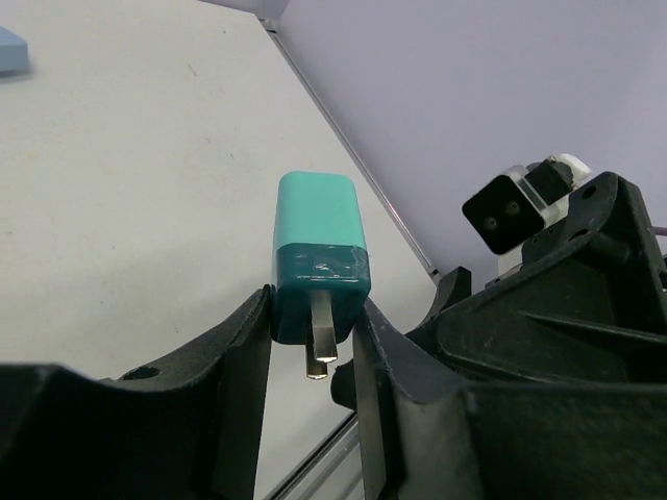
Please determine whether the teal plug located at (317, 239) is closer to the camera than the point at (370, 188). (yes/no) yes
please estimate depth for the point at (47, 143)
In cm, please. 41.4
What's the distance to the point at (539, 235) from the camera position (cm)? 21.5
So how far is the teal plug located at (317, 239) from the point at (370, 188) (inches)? 26.1
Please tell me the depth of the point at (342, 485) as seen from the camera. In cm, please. 43.1
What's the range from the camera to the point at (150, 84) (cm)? 54.5
